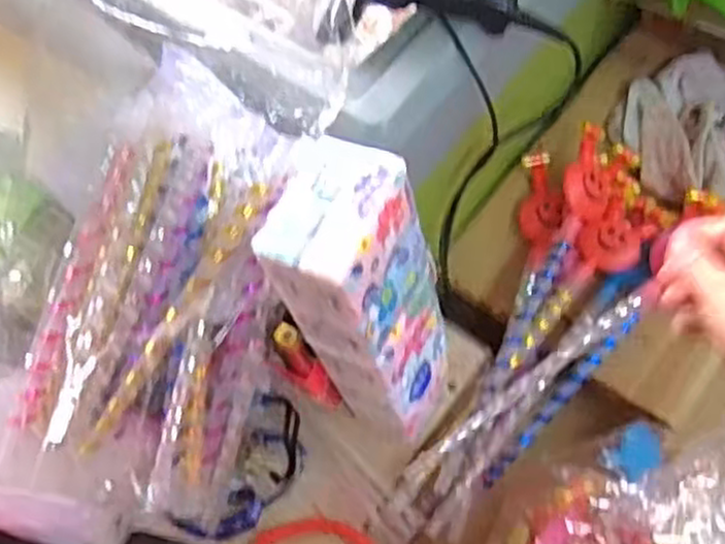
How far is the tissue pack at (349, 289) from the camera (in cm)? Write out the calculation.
Opposite edges: (318, 139), (409, 441)
Actual size ≈ 19.6 cm
Apparent size = √((409 - 318)² + (441 - 139)²) = 315 px
Focal length ≈ 800 px
Depth = focal length · actual size / apparent size = 800 · 19.6 / 315 = 49.8 cm
